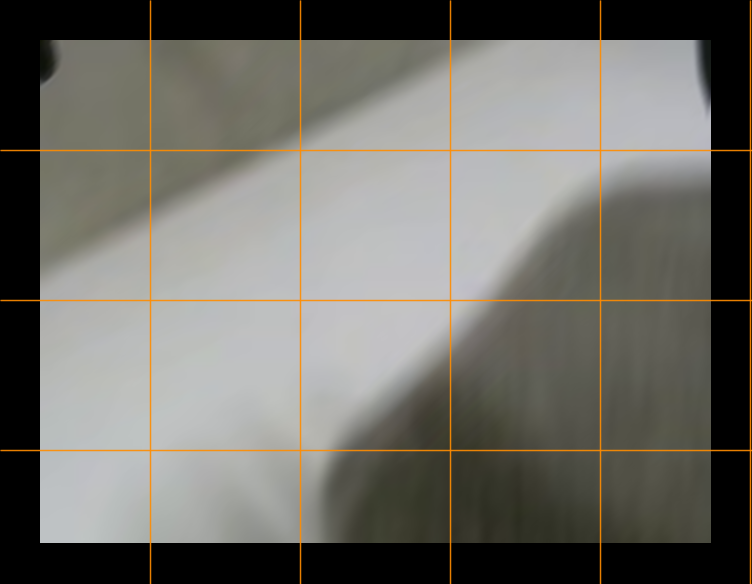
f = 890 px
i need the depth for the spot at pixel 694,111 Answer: about 46.1cm
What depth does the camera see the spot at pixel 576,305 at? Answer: about 34.7cm
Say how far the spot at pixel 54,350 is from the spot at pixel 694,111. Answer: about 37.7cm
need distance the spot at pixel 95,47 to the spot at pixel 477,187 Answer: about 32.3cm
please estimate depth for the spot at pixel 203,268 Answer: about 53.3cm
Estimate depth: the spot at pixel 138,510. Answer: about 33.1cm
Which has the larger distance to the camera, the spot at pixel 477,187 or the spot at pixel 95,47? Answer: the spot at pixel 95,47
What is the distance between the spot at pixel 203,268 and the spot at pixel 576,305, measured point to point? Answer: about 26.1cm
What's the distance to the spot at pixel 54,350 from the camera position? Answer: about 51.2cm
